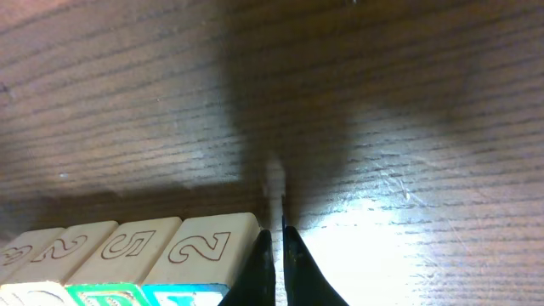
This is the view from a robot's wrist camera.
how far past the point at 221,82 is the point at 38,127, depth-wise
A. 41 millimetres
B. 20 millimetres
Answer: B.
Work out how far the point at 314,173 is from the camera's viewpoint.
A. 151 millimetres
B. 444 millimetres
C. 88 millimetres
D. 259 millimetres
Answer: C.
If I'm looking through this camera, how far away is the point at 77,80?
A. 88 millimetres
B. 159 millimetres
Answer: A.
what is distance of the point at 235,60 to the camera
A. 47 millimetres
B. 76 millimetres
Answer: B.
